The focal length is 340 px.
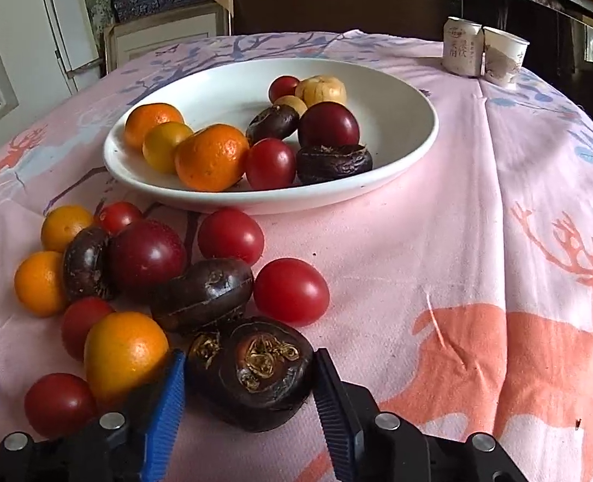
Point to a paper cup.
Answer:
(503,54)

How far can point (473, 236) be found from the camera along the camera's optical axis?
176mm

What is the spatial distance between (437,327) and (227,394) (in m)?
0.094

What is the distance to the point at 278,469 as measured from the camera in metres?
0.096

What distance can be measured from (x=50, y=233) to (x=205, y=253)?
0.095m

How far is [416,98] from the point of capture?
25.0 centimetres

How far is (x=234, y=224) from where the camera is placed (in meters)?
0.155

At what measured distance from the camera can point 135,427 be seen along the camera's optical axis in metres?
0.067

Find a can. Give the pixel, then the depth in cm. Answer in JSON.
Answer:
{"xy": [462, 47], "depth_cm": 39.8}

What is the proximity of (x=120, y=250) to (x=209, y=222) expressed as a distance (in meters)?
0.045

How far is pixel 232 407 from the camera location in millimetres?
99

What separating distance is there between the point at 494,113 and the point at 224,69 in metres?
0.304

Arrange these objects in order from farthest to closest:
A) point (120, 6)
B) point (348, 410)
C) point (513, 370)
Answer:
1. point (120, 6)
2. point (513, 370)
3. point (348, 410)

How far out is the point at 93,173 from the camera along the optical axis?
25.7 centimetres

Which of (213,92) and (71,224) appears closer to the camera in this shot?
(71,224)

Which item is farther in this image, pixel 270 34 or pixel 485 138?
pixel 270 34

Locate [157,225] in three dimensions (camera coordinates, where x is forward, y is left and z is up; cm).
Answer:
(15.1, 6.6, 0.8)

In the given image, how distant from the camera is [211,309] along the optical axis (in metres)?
0.118

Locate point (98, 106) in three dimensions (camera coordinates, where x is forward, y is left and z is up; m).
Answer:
(0.395, 0.276, 0.202)

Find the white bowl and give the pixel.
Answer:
(413, 141)
